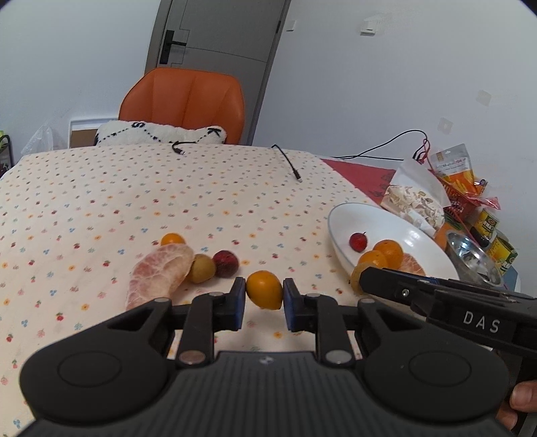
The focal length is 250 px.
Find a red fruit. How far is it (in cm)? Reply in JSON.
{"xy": [226, 263], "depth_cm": 22.1}
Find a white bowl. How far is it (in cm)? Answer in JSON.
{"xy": [347, 219], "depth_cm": 33.1}
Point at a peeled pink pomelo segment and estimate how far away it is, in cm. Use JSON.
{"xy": [161, 272], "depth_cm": 18.4}
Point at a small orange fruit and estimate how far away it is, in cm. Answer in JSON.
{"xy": [390, 248], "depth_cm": 26.7}
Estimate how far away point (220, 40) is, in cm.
130.2
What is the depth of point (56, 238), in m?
0.20
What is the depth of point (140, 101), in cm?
74.4
